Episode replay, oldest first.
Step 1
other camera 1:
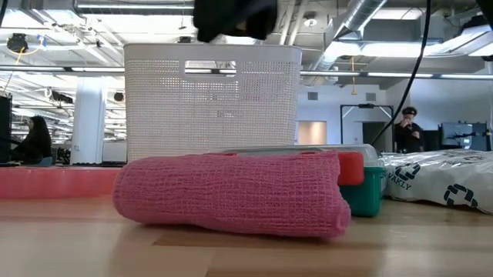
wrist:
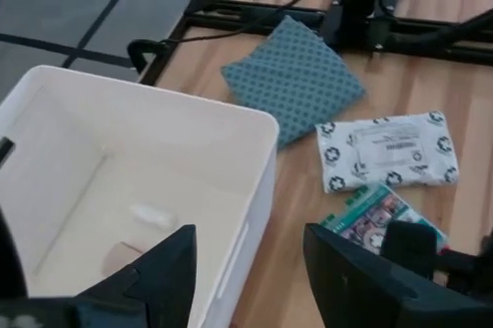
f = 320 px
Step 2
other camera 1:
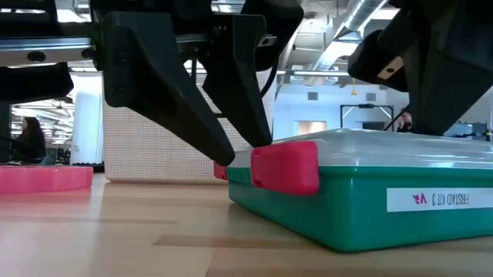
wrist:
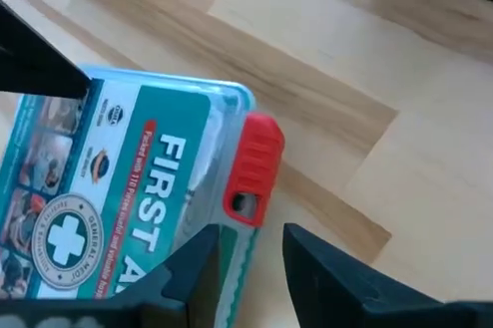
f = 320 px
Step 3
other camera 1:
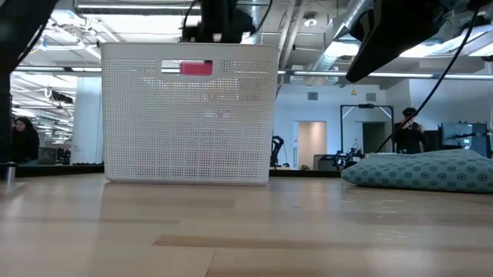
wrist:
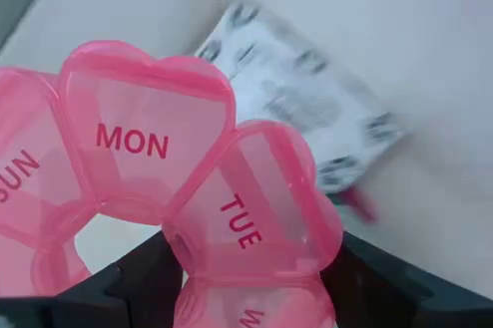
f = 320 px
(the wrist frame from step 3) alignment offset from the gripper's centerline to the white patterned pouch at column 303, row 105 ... 53 millimeters to the right and 26 millimeters up
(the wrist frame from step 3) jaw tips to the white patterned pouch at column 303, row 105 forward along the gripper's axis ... 169 millimeters
